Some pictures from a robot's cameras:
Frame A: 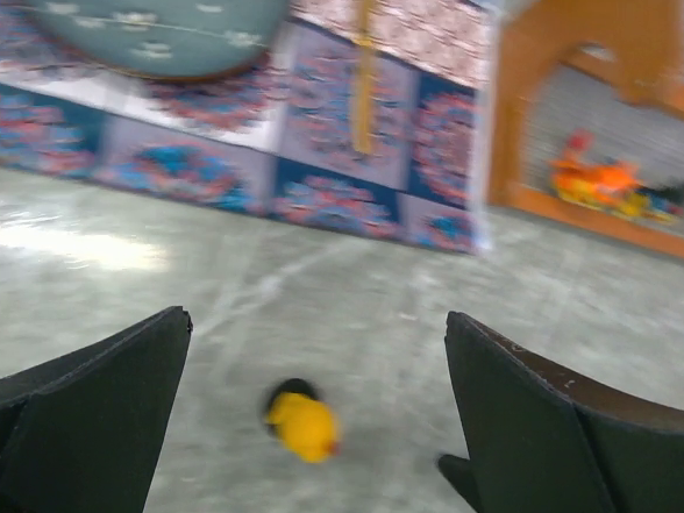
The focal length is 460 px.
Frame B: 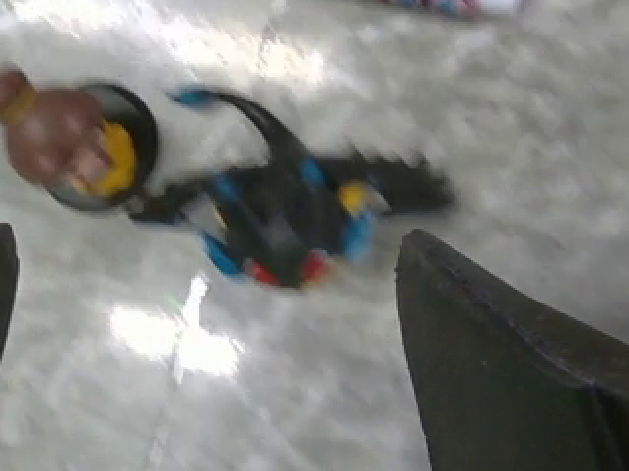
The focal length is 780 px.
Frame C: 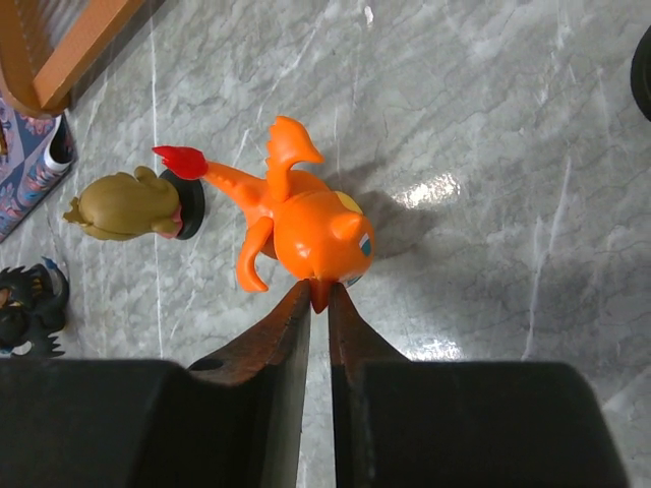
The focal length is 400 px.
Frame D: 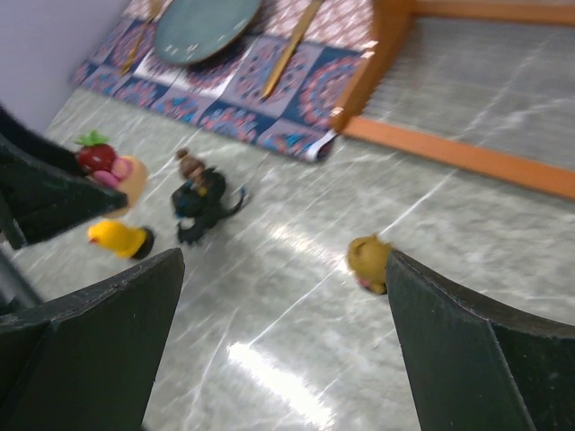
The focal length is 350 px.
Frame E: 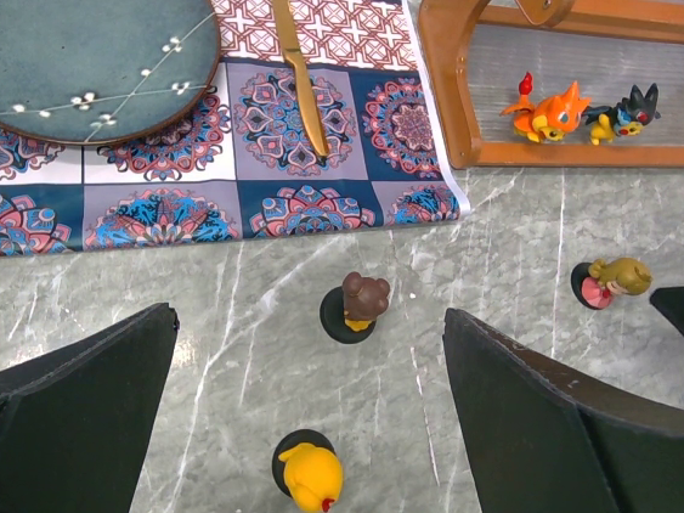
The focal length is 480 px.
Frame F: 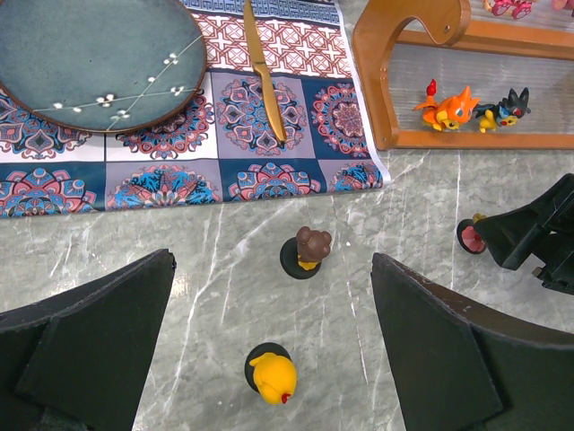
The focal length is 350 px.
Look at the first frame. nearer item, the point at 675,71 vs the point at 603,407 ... the point at 603,407
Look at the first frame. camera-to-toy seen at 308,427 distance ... 29.2 cm
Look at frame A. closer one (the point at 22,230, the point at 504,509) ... the point at 504,509
